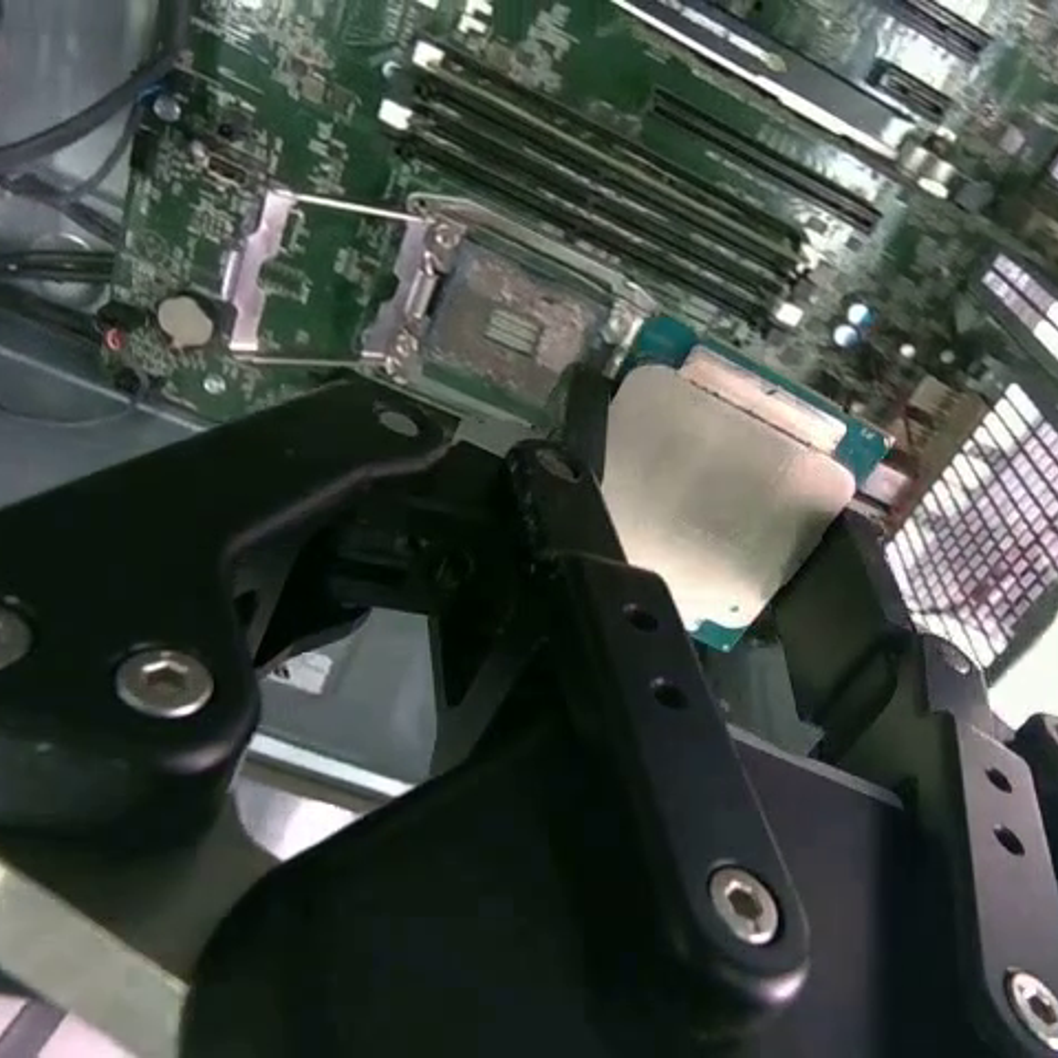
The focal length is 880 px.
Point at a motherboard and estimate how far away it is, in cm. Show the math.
Location: (446, 199)
Endpoints: (126, 211), (992, 211)
Size in pixels = 992 - 126 = 866 px
True size ≈ 31.3 cm
Depth = focal length × true size / size in pixels = 880 × 31.3 / 866 = 31.8 cm
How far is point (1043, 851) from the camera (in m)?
0.088
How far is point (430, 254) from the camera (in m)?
0.317
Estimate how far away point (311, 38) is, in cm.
28.3
